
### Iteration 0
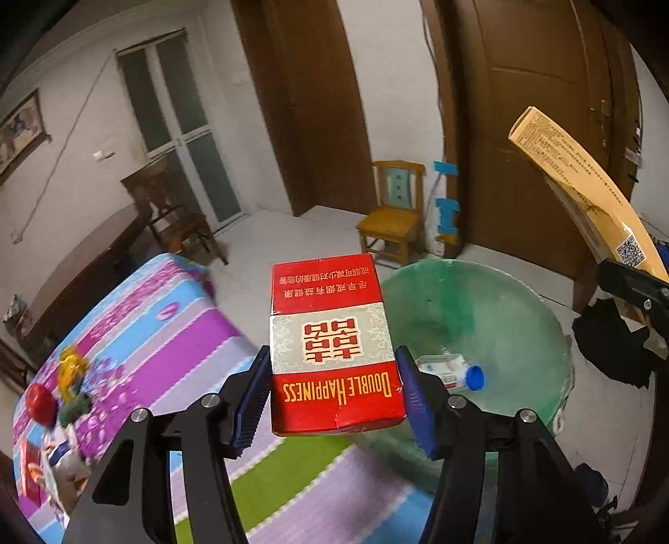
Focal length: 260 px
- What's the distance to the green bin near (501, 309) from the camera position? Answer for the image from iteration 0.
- Somewhere near 10.9 inches.
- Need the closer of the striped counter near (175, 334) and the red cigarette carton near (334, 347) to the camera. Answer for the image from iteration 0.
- The red cigarette carton, I think.

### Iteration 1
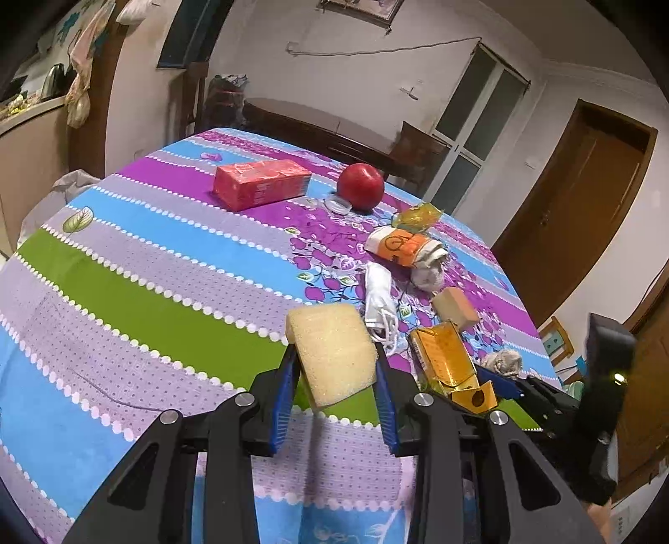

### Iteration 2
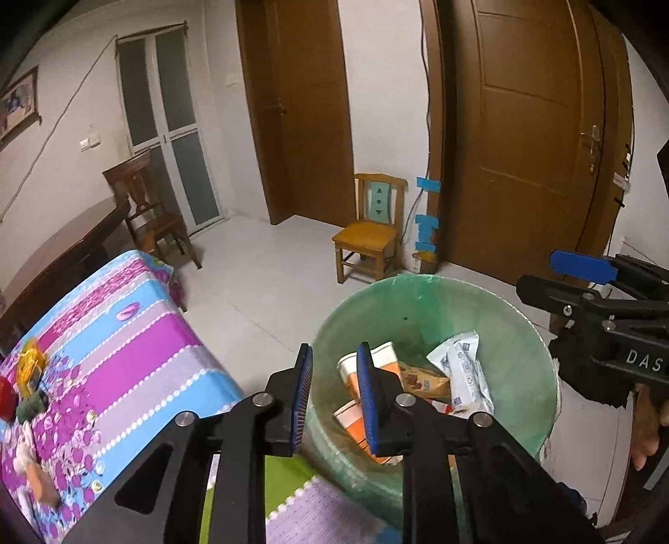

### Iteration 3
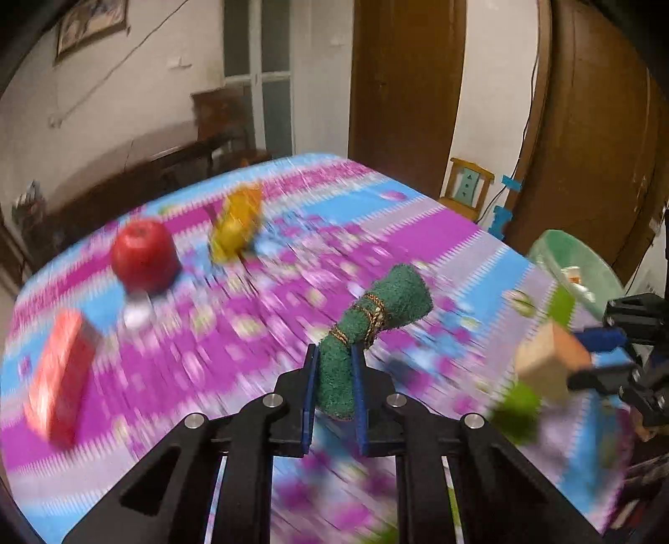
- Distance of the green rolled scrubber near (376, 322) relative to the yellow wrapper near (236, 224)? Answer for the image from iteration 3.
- It's about 7.7 inches.
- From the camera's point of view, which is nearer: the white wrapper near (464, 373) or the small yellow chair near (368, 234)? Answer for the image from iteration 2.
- The white wrapper, I think.
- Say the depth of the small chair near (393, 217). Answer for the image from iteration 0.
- 48.3 inches or so.
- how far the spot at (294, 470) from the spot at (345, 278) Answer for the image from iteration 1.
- roughly 7.3 inches
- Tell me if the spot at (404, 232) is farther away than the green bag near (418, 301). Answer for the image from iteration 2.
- Yes.
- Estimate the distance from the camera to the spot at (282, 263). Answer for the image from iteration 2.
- It's roughly 62.4 inches from the lens.
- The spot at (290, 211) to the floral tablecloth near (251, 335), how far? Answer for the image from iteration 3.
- Straight line: 7.6 inches.
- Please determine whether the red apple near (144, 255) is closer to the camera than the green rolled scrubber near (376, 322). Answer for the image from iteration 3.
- No.
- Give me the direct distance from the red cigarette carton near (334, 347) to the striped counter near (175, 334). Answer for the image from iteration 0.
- Approximately 11.1 inches.
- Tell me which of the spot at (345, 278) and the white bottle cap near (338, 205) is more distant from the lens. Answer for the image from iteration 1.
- The white bottle cap near (338, 205) is further away.
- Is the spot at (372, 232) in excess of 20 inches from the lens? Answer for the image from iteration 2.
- Yes.
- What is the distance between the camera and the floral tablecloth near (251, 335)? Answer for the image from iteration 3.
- It's 7.6 inches away.
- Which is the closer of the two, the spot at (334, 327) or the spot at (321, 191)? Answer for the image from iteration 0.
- The spot at (334, 327) is nearer.
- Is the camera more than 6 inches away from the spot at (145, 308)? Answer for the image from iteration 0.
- Yes.
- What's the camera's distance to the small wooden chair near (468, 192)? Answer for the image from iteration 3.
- It's roughly 50.1 inches from the lens.
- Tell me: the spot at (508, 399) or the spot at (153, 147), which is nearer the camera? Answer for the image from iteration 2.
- The spot at (508, 399) is closest.
